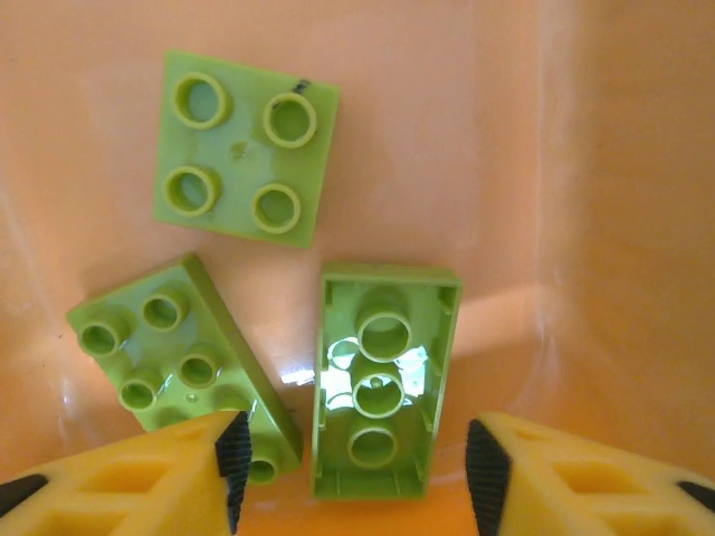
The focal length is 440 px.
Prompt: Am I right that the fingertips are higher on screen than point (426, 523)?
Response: Yes.

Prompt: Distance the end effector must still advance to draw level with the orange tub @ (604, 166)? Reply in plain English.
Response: Depth-wise, along the approach, the orange tub @ (604, 166) lies in front of the fingers by 2.8cm.

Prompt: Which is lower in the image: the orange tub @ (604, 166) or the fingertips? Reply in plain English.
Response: The fingertips are lower in the image.

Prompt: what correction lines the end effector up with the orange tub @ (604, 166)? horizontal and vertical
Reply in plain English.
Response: Lining up the fingers on the orange tub @ (604, 166) means moving them 5.4cm right and 5.0cm up.

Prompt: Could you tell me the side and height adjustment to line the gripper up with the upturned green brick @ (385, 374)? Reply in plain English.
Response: Getting the TCP in line with the upturned green brick @ (385, 374) takes 0.7cm right and 0.3cm up.

